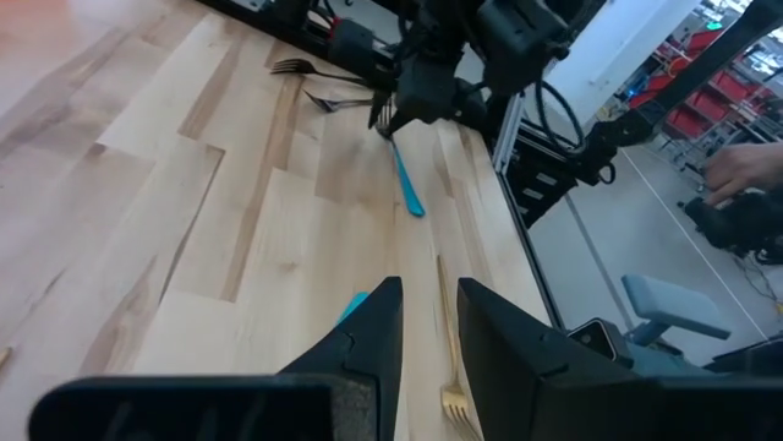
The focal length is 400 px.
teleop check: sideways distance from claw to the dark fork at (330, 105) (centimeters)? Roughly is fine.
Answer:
left by 9
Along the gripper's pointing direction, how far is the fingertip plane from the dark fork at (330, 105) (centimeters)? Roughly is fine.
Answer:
43
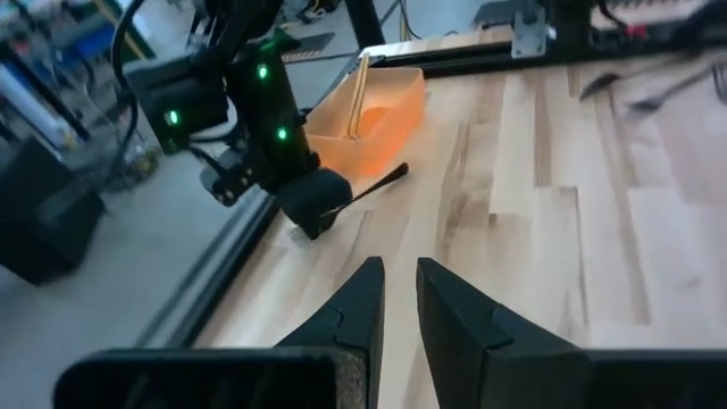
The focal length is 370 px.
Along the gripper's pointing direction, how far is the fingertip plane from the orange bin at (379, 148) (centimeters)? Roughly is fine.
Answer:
38
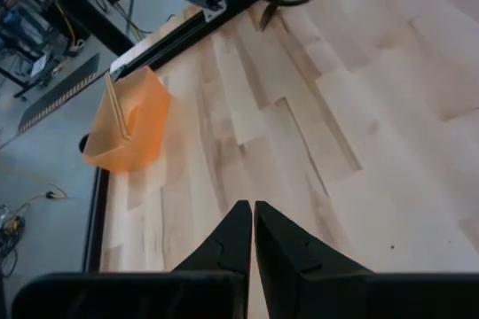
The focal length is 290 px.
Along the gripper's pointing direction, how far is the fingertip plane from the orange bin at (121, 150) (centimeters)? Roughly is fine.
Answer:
34
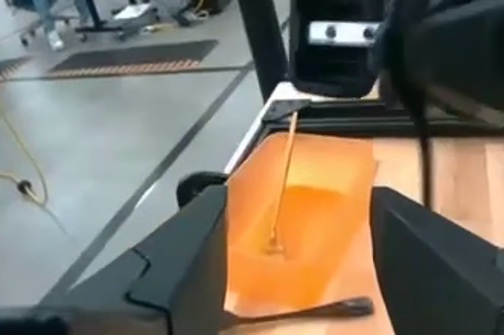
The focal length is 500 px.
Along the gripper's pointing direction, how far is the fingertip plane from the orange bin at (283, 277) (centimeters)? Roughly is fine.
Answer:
25
